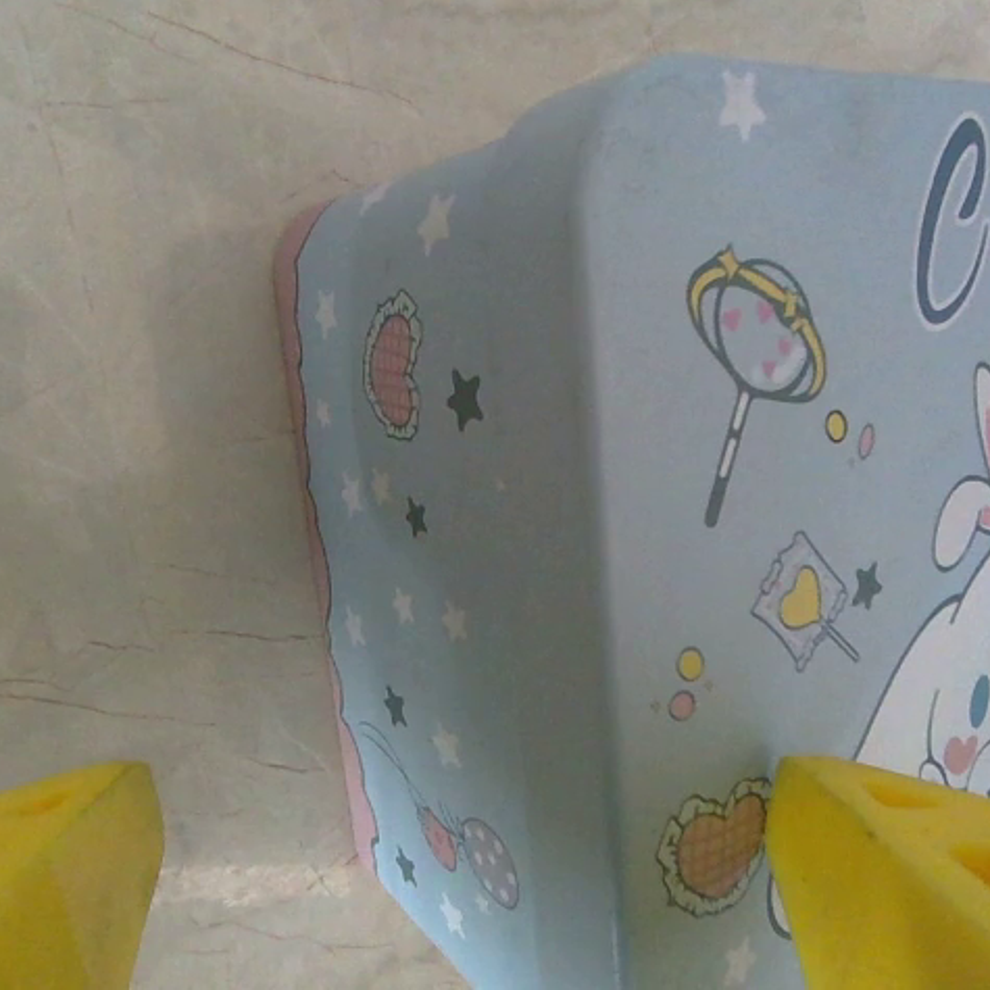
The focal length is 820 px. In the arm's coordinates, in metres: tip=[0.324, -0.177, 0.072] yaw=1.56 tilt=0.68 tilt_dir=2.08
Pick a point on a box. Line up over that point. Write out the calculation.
Box: pixel (634, 511)
Where the gripper would land: (461, 802)
Offset right in the picture ≈ 0.003 m
Offset up in the picture ≈ 0.036 m
Picture right, in the arm's axes = (cos(yaw), sin(yaw)) = (cos(1.56), sin(1.56)) = (0.011, 1.000)
Picture up, in the arm's axes = (-sin(yaw), cos(yaw)) = (-1.000, 0.011)
Move = offset right × picture right + offset up × picture up = 0.003 × (0.011, 1.000) + 0.036 × (-1.000, 0.011) = (-0.036, 0.003) m
Goal = tip + move = (0.324, -0.177) + (-0.036, 0.003) = (0.288, -0.174) m
Length of the move = √((-0.036)² + 0.003²) = 0.036 m
Already lined up (within 0.02 m)? 0.036 ≥ 0.02, so no
